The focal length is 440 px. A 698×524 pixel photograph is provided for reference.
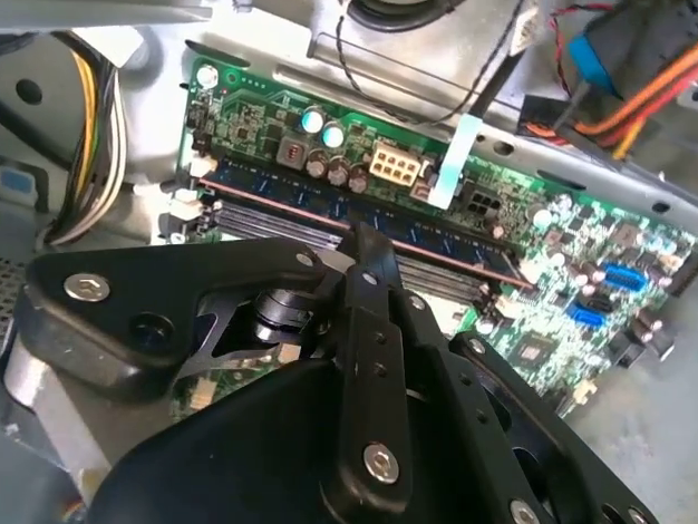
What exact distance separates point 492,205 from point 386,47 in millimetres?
78

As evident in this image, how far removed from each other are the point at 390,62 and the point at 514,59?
4.8cm

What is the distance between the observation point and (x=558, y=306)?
222 mm

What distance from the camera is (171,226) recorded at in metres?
0.201

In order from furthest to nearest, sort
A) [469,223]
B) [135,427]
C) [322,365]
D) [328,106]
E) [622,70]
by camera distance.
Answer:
[469,223] → [328,106] → [622,70] → [322,365] → [135,427]

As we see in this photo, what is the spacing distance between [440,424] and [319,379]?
0.078 ft

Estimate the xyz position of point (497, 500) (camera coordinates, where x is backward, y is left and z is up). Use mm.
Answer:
(-63, -22, -35)

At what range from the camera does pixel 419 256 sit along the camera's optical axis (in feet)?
0.641

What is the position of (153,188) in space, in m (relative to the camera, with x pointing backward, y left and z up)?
(-0.190, 0.085, 0.032)

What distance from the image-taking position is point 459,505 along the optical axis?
0.220 feet

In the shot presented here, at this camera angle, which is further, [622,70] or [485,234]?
[485,234]

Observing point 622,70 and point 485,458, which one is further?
point 622,70

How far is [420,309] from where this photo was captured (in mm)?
120

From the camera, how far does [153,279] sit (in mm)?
79

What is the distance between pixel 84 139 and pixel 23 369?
0.145 meters

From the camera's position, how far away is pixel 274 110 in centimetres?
17.5

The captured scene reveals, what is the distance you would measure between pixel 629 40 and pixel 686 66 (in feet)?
0.088

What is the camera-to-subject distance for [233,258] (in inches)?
3.87

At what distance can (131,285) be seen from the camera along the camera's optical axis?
75 millimetres

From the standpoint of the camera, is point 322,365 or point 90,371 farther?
point 322,365

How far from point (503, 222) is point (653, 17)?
0.329 feet

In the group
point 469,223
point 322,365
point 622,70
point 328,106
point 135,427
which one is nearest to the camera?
point 135,427

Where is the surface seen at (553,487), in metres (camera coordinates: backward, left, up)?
(-0.086, -0.040, -0.044)
